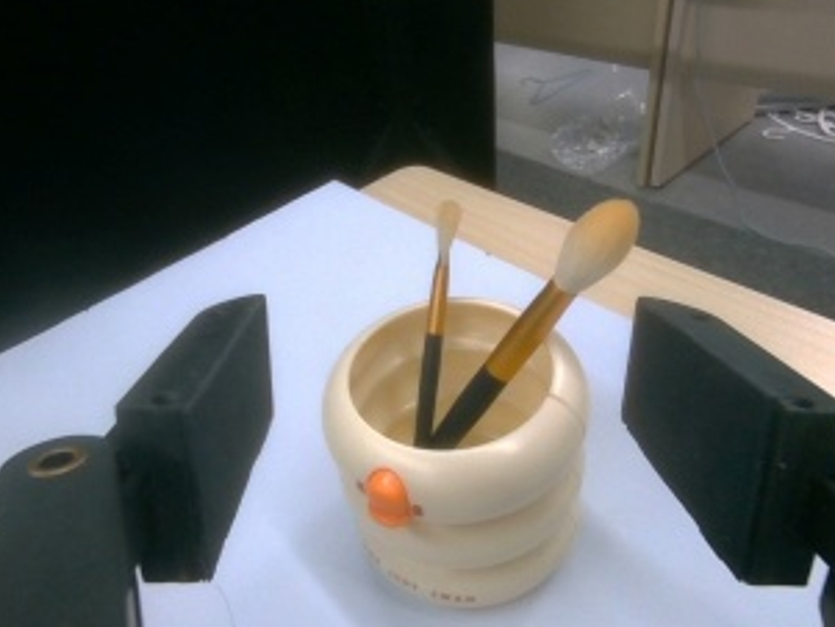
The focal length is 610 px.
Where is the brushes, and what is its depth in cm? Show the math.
Location: (528, 337)
Endpoints: (471, 429), (627, 200)
Apparent size = √((627 - 471)² + (429 - 200)²) = 277 px
Physical size ≈ 11.1 cm
Distance from the camera = focal length × physical size / apparent size = 610 × 11.1 / 277 = 24.4 cm
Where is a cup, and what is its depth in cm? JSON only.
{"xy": [459, 514], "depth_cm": 20.6}
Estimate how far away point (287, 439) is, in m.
0.340
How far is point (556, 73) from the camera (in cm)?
242.0
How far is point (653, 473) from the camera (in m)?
0.293
